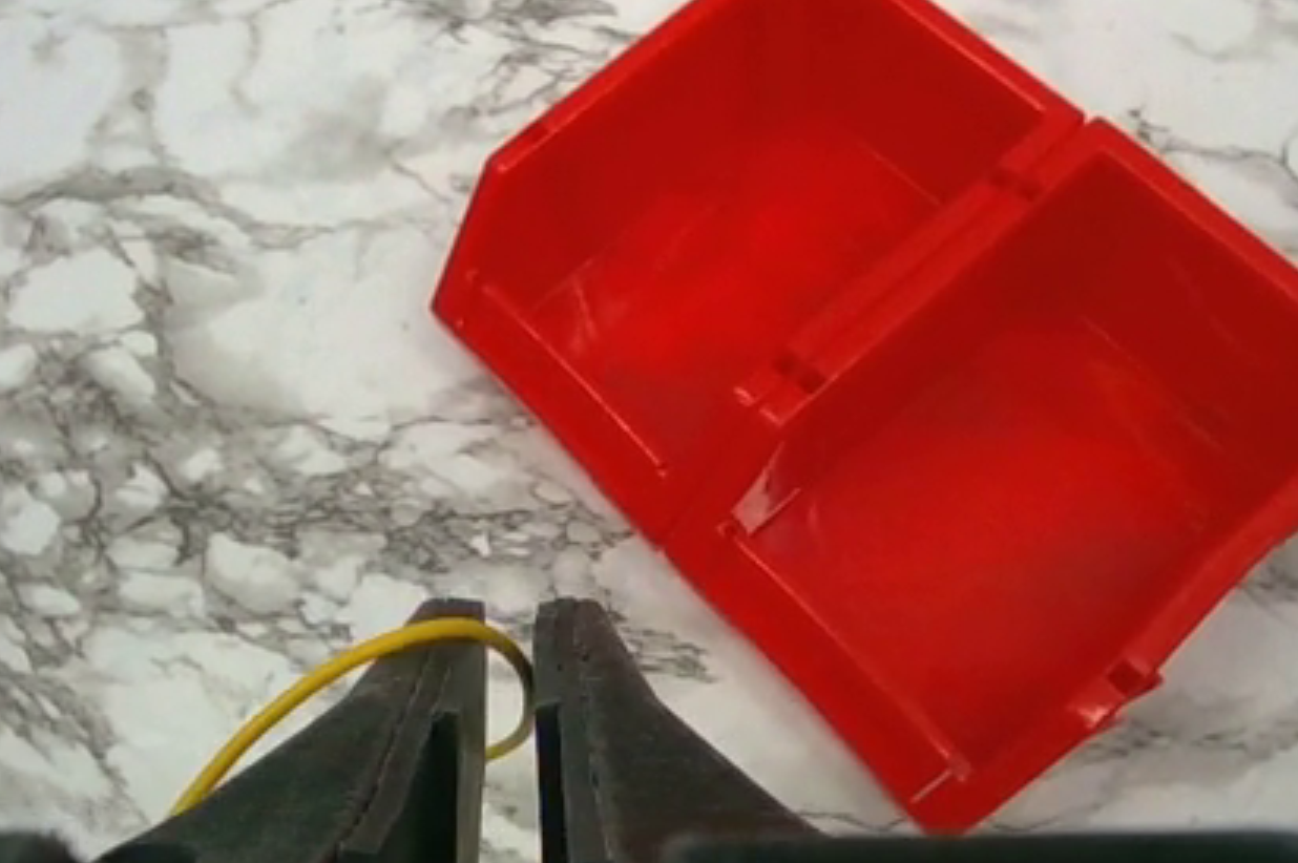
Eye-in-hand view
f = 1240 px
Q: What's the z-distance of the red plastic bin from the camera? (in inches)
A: The depth is 16.6 in.
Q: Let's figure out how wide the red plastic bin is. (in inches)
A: That'd be about 9.4 in.
